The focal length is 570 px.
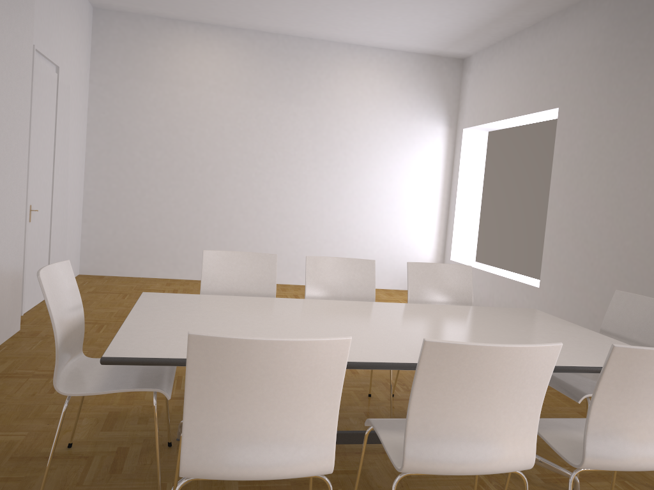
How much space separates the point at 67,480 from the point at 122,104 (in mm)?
5964

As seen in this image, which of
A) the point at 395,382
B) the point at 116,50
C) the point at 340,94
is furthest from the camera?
the point at 340,94

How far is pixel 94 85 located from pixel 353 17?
3.48 m

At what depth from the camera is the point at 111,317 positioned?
5.42m

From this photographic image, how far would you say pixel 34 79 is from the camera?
512 cm

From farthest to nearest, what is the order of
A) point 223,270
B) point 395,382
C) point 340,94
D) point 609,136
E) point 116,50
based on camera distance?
point 340,94, point 116,50, point 609,136, point 395,382, point 223,270

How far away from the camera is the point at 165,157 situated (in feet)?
25.2

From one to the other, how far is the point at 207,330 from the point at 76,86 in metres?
5.48

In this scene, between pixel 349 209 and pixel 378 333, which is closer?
pixel 378 333

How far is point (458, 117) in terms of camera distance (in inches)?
333

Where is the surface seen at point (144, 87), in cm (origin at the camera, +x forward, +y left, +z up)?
(755, 244, 194)

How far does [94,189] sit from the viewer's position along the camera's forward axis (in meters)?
7.53

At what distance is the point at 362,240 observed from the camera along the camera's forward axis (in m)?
8.34

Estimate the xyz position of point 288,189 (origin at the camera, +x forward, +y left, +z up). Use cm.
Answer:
(805, 54, 62)

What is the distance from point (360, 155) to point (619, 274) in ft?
13.6

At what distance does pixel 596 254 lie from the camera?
5.26 meters

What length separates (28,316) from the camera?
5.21 meters

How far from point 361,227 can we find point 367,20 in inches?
113

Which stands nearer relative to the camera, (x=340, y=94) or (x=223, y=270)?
(x=223, y=270)

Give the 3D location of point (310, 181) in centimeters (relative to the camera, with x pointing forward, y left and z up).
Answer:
(810, 24, 74)

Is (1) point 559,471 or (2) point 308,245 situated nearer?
(1) point 559,471

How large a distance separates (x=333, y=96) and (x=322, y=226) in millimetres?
1856

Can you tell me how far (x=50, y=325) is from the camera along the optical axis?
4.95 m
